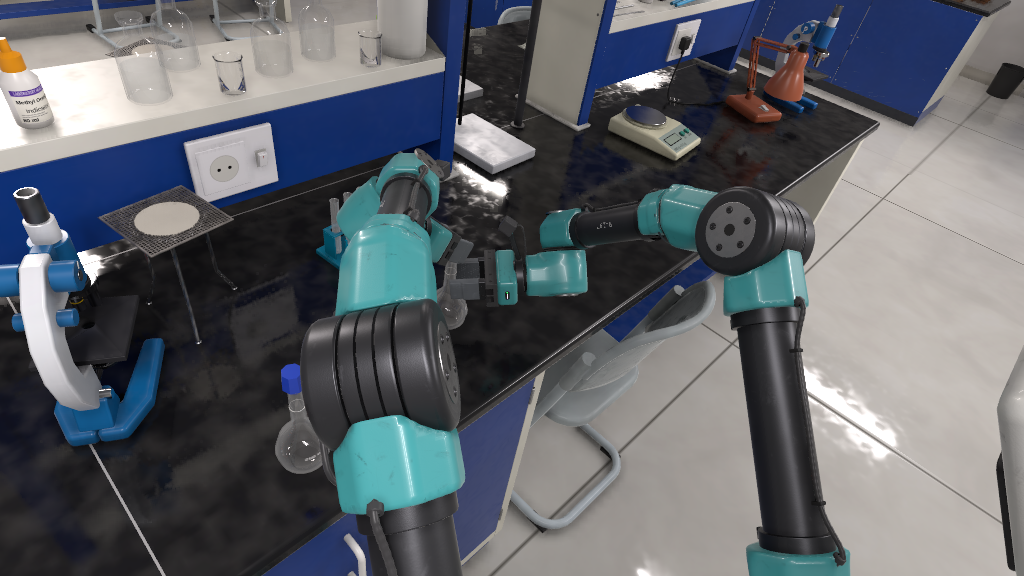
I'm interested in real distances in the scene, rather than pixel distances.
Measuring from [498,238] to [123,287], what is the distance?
728mm

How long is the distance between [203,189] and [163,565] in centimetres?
60.2

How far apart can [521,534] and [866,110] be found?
190.51 inches

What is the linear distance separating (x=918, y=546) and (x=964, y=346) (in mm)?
1261

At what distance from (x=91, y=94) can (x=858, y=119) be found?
236.2 centimetres

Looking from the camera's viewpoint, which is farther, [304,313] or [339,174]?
[339,174]

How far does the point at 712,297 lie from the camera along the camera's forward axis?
133.0cm

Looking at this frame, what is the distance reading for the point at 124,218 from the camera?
2.918ft

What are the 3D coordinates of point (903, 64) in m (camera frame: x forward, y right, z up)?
(4.608, 3.076, 1.756)

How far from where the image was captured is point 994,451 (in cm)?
226.2

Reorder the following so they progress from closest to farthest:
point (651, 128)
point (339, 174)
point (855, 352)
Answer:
1. point (339, 174)
2. point (651, 128)
3. point (855, 352)

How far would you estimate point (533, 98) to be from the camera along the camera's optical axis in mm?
1867

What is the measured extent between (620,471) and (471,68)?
4.811ft

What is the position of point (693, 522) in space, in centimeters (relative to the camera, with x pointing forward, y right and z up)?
(185.8, 57.5, -74.3)

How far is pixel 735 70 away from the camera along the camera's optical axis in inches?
94.02

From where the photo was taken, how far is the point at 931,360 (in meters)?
2.61

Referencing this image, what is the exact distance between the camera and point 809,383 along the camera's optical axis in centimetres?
239.6

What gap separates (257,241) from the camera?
47.14 inches

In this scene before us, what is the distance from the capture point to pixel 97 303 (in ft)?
2.70

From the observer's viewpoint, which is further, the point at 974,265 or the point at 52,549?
the point at 974,265

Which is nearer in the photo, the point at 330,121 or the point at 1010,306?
the point at 330,121

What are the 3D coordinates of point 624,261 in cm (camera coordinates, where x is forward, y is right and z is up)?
(132.4, 25.4, 6.0)

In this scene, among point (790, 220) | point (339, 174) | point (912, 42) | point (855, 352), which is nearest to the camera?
point (790, 220)
